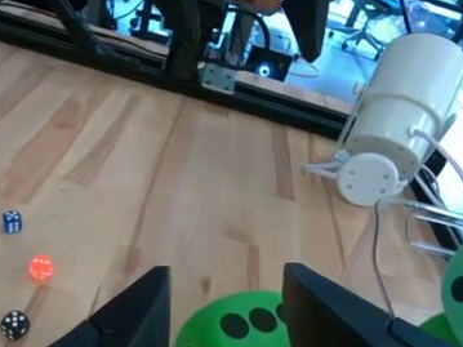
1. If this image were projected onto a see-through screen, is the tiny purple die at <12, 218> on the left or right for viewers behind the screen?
right
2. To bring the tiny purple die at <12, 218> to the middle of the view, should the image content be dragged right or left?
right
